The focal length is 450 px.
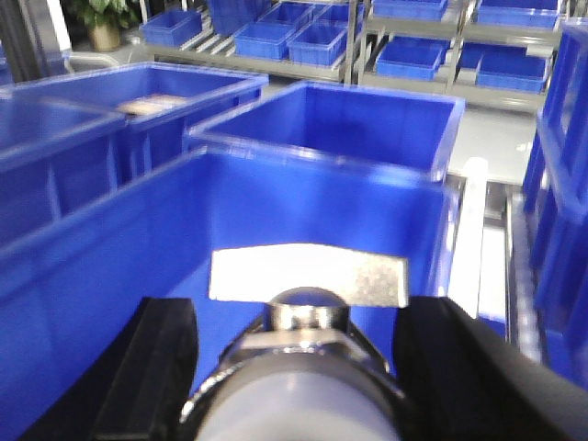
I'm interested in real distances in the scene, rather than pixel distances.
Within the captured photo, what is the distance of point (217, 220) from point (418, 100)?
20.17 inches

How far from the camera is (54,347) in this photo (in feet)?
1.294

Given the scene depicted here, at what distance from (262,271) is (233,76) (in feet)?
3.205

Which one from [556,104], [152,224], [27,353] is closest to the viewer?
[27,353]

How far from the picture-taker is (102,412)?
0.074 metres

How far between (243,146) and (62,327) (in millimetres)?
300

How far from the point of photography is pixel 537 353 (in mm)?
517

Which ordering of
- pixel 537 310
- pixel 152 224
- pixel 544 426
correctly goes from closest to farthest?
pixel 544 426
pixel 152 224
pixel 537 310

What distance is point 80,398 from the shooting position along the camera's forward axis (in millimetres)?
77

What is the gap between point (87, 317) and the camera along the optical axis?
43.0 centimetres

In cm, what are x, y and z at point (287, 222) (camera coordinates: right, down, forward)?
(-0.8, 2.2, 59.3)

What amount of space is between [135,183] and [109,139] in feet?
0.641

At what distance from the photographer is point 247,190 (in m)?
0.595

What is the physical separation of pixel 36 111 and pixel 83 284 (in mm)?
402

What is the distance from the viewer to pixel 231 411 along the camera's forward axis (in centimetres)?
8.8

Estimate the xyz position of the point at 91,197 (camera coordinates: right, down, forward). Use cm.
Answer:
(-27.6, -1.3, 62.6)

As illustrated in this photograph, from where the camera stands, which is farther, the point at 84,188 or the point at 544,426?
the point at 84,188

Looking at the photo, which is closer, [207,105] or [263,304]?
[263,304]

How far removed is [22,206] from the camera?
0.531 meters

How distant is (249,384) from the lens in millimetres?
92

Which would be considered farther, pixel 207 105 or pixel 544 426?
pixel 207 105

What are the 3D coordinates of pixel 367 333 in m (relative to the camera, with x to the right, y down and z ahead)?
(0.083, 0.143, 0.512)

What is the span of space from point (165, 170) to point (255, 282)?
43.8 centimetres
